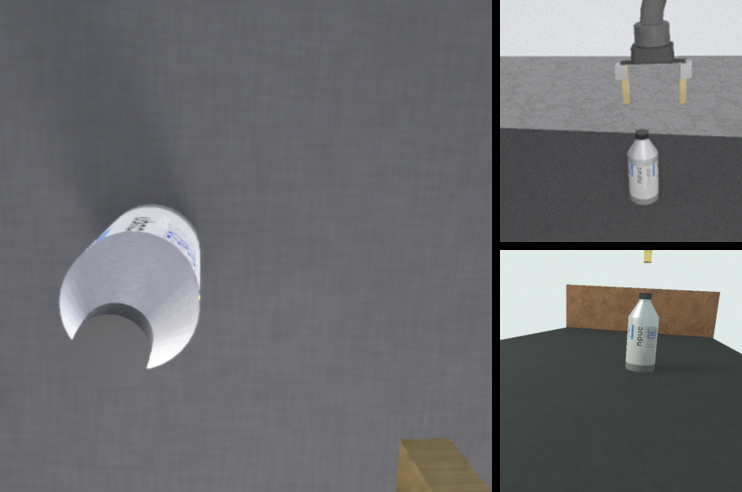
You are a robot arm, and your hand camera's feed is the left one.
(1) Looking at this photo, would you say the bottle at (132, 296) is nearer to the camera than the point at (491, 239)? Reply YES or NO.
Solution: YES
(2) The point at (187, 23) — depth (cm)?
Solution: 30.9
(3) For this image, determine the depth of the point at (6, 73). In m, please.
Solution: 0.305
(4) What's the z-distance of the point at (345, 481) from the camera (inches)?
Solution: 15.6
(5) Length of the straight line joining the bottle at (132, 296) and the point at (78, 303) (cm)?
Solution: 2.7
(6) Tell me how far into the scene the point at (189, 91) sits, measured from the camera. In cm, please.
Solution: 31.8
